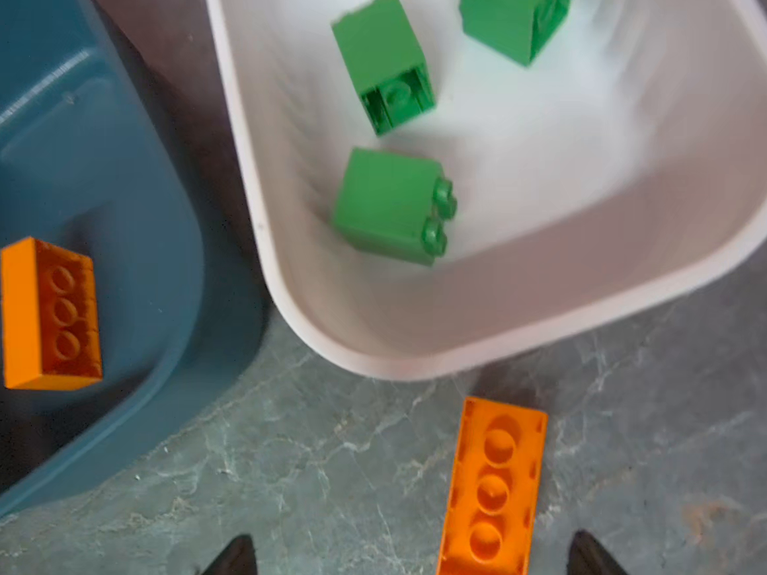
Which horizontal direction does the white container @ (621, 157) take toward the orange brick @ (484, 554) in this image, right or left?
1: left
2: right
1
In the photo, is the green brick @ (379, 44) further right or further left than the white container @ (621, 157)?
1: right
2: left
2
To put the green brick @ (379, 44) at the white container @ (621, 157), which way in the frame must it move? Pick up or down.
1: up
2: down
2
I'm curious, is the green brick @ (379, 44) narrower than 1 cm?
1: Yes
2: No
2
